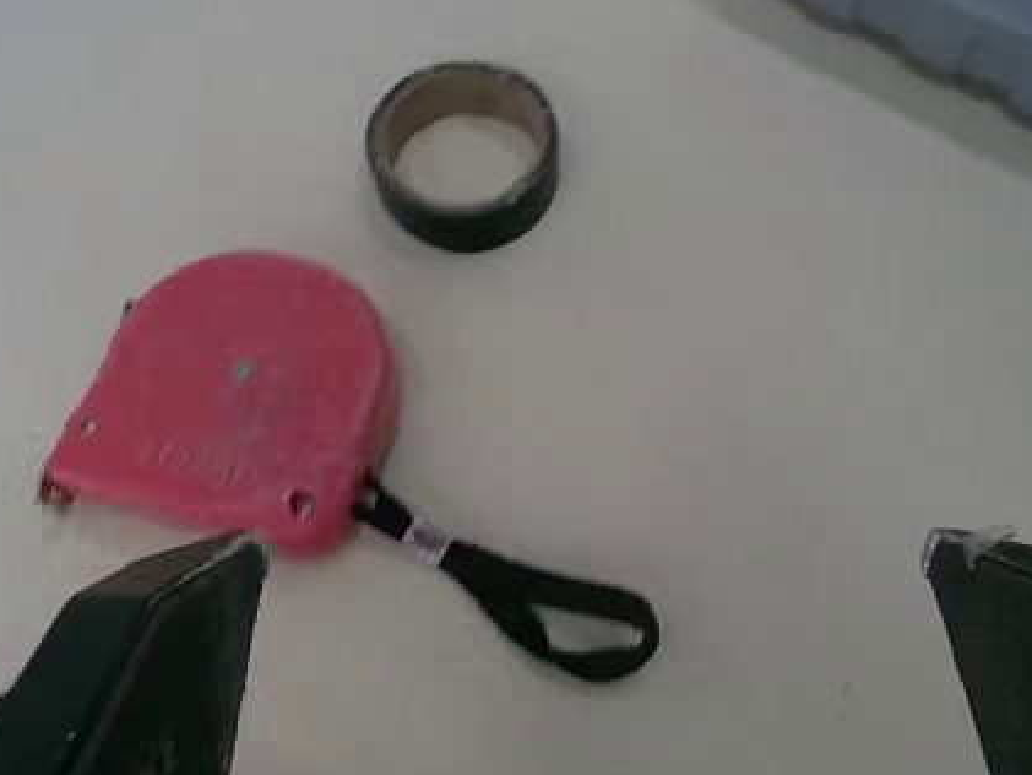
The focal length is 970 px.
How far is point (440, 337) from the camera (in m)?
0.21
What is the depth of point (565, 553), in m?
0.19
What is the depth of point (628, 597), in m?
0.18
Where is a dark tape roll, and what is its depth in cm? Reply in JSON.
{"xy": [454, 87], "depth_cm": 22.1}
